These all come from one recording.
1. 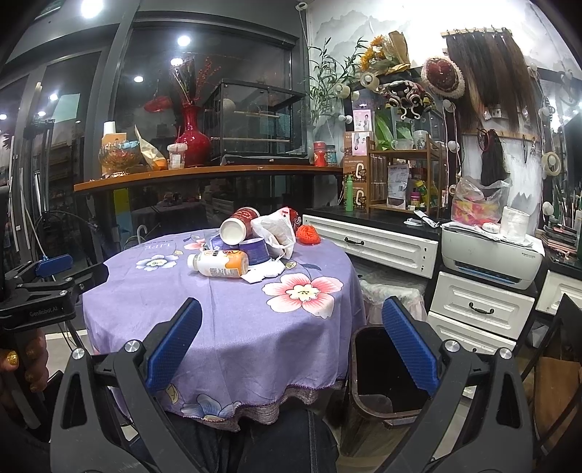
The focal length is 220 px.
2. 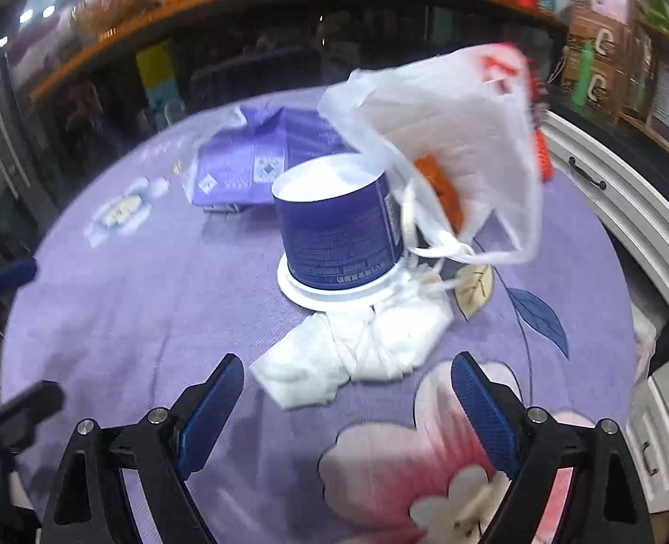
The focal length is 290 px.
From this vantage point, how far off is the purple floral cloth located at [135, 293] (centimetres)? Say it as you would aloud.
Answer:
nineteen centimetres
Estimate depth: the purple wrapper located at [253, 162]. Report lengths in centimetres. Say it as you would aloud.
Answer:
twenty centimetres
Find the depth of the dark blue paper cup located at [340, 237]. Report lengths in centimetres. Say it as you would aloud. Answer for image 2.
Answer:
fourteen centimetres
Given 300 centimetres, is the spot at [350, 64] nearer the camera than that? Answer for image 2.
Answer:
yes
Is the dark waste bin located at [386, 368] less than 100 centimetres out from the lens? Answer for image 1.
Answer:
yes
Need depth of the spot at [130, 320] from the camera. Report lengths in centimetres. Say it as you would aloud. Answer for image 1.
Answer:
twenty-nine centimetres
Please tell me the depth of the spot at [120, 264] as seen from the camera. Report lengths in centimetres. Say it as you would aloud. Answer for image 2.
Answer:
twenty-two centimetres
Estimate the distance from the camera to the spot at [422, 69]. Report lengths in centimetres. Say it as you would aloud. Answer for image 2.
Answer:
ten centimetres
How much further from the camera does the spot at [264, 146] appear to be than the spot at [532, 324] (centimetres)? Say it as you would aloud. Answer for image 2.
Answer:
five centimetres
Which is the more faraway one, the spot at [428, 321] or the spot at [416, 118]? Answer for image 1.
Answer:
the spot at [416, 118]
